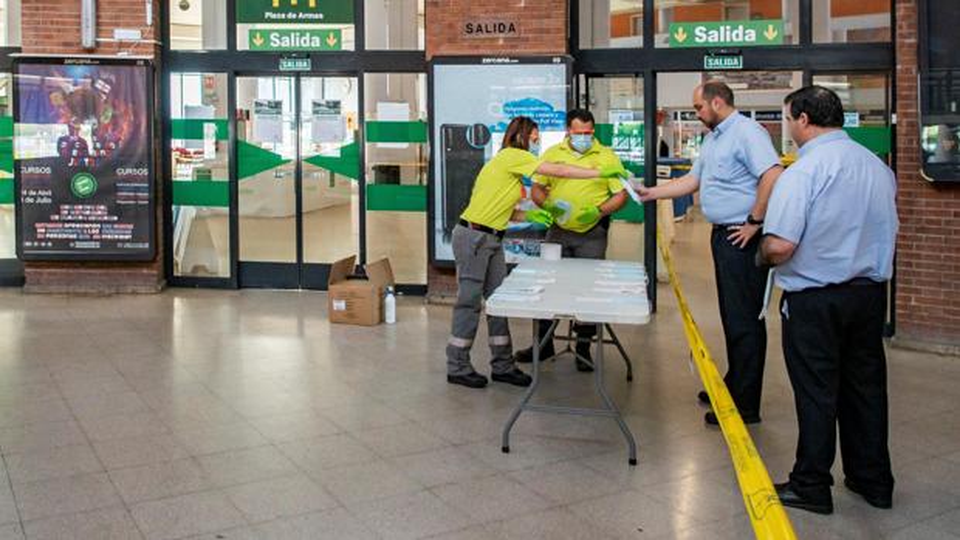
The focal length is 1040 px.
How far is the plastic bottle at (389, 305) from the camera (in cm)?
833.6
